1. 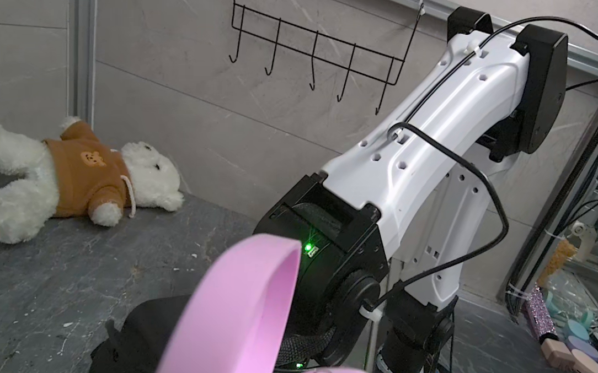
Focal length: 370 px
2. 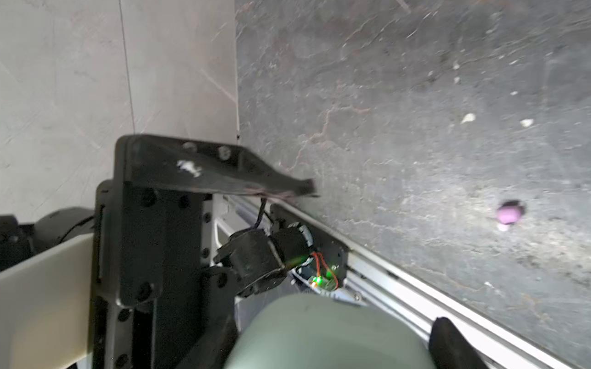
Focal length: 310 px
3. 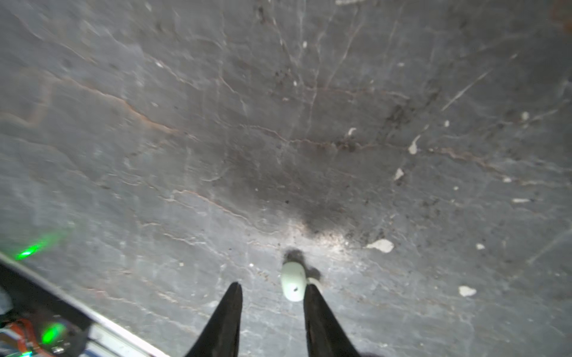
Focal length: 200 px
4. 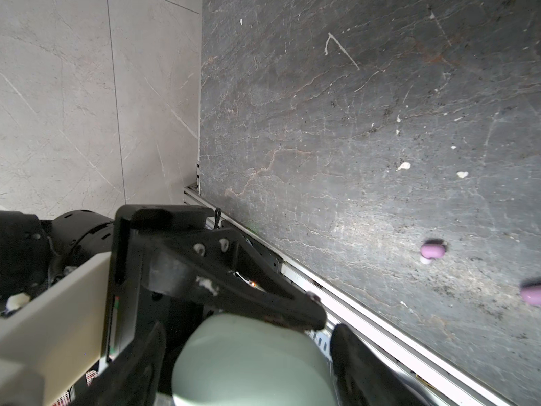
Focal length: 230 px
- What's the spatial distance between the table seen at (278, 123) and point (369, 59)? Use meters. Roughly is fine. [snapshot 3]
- 0.05 meters
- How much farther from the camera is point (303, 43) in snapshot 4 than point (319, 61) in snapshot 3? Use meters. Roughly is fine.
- 0.26 meters
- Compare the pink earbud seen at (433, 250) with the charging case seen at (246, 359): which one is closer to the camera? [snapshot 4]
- the charging case
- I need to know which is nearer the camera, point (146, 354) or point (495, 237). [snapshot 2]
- point (146, 354)
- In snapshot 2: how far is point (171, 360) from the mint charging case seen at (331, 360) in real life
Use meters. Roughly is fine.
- 0.12 meters
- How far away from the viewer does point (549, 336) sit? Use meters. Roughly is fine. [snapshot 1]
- 0.64 meters
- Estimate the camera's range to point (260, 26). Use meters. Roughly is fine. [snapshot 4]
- 0.40 meters
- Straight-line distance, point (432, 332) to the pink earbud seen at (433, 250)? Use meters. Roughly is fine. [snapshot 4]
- 0.10 meters
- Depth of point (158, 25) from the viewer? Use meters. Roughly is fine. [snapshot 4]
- 0.52 meters
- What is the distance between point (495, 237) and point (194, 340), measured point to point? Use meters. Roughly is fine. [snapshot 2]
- 0.28 meters
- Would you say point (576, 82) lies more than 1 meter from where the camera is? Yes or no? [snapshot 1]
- no
